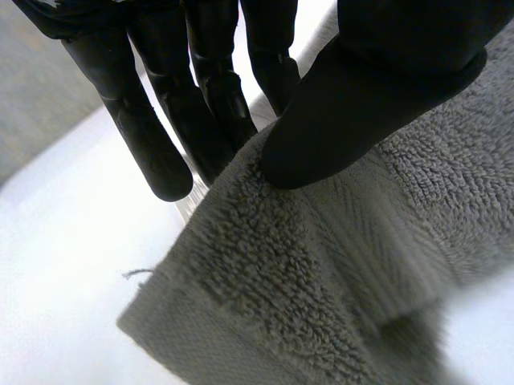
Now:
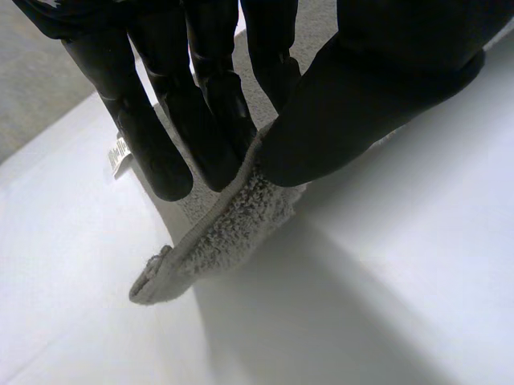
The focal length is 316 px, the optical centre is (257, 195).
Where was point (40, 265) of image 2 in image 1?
[47, 307]
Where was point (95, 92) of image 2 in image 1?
hidden
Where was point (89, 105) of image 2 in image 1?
[100, 118]
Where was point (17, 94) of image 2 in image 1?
[26, 107]
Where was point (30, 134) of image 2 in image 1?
[39, 147]
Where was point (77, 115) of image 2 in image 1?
[88, 129]
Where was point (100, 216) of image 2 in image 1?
[112, 254]
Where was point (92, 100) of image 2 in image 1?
[103, 112]
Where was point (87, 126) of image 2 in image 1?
[98, 142]
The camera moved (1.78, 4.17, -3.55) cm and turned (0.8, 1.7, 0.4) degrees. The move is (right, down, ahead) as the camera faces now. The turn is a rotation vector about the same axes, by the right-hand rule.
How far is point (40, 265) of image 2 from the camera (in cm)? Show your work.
Same point in image 1: (47, 307)
Lens distortion: small
Corrected for the turn = (47, 307) rotated by (-0.8, -1.7, -0.4) degrees = (33, 316)
Disparity in y = 316 − 265 = 51 px
Pixels from centre = 316 − 195 = 121 px
Depth = (focal length × move down − pixels from centre × move ahead) ÷ disparity = (316 × 4.17 − 121 × (-3.55)) ÷ 51 = (1317.72 − (-429.55)) ÷ 51 = 1747.27 ÷ 51 = 34.3 cm
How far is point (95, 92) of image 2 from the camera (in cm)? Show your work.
Same point in image 1: hidden, so can't triangulate
Depth by eye ≈ 64.6 cm
